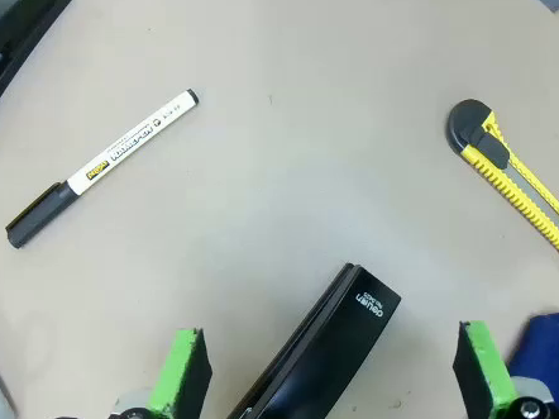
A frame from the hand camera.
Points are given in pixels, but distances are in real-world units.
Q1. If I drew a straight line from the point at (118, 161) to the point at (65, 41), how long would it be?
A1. 3.8 inches

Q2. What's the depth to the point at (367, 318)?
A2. That's 8.5 inches.

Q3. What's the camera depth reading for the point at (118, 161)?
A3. The point at (118, 161) sits about 9.8 inches away.

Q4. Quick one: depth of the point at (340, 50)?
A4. The depth is 10.7 inches.

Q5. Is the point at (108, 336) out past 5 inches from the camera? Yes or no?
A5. yes

